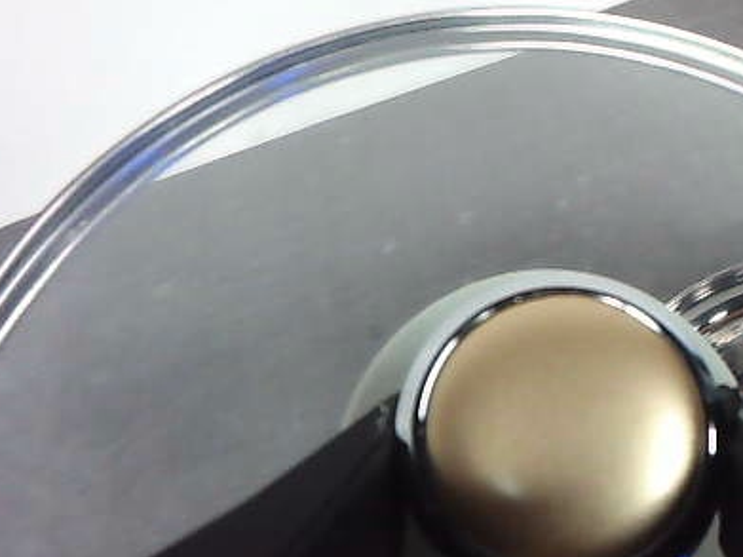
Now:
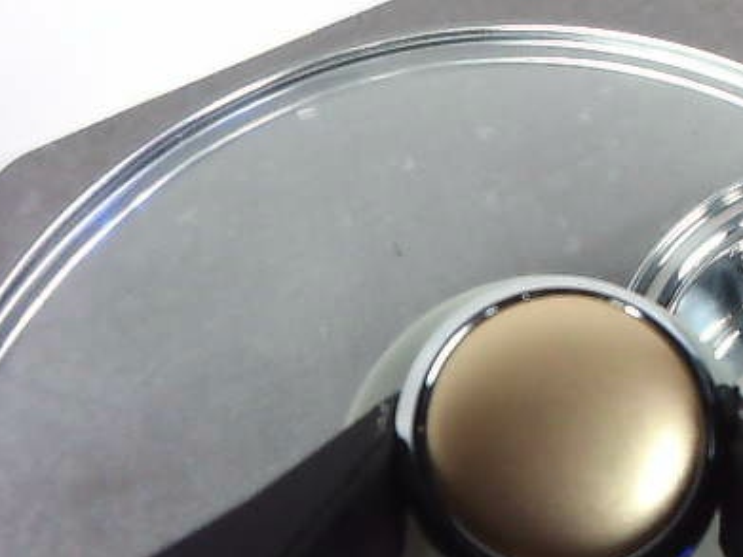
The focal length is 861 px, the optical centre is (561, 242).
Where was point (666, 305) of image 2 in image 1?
hidden
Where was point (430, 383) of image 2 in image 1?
moved
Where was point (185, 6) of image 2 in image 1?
[173, 95]
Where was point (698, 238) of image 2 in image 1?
hidden
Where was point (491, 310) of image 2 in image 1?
moved
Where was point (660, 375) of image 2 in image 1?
moved
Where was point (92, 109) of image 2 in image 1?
hidden
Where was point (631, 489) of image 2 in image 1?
moved
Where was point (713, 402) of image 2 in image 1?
on the gripper
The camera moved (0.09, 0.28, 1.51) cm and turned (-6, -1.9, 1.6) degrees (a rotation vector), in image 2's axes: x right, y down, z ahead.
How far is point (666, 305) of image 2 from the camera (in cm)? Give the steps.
Same point in image 1: hidden, so can't triangulate
Depth ≈ 40.4 cm
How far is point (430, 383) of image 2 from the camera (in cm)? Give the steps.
Same point in image 1: it moved, so can't triangulate
Depth ≈ 11.1 cm
